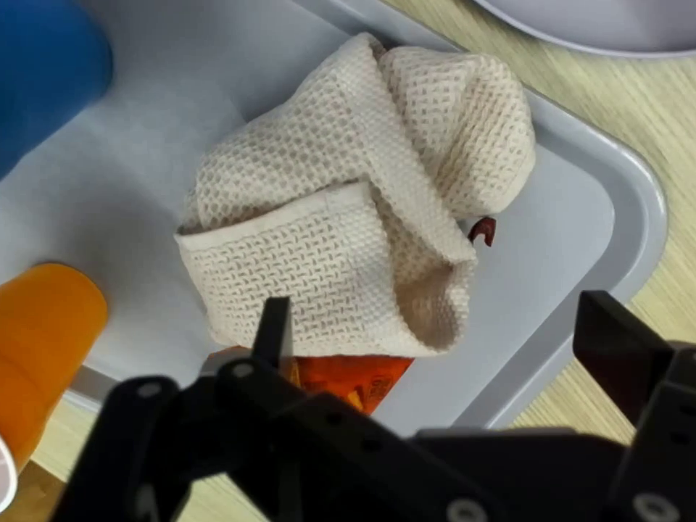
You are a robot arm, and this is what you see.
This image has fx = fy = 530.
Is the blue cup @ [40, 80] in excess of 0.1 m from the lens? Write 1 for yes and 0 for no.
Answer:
1
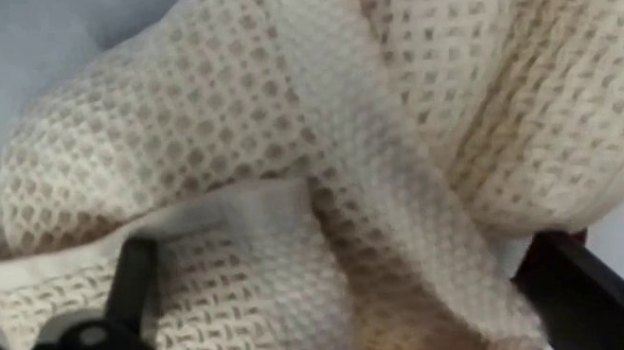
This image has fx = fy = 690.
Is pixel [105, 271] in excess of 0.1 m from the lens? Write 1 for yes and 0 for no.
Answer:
1
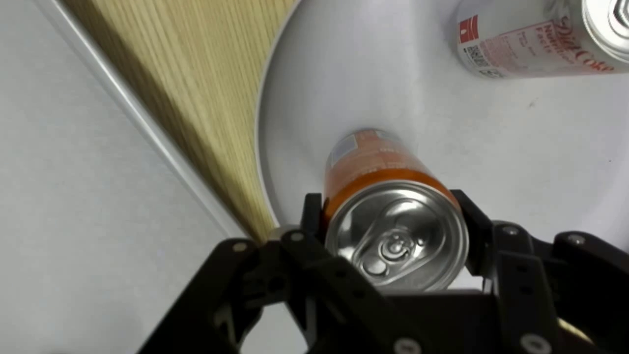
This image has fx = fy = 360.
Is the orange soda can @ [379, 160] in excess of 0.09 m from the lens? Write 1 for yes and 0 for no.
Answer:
1
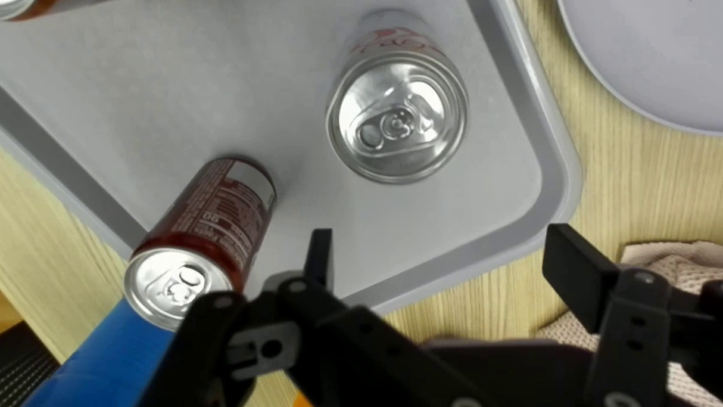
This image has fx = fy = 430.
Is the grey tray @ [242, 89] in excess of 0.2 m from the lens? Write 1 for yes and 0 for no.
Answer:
1
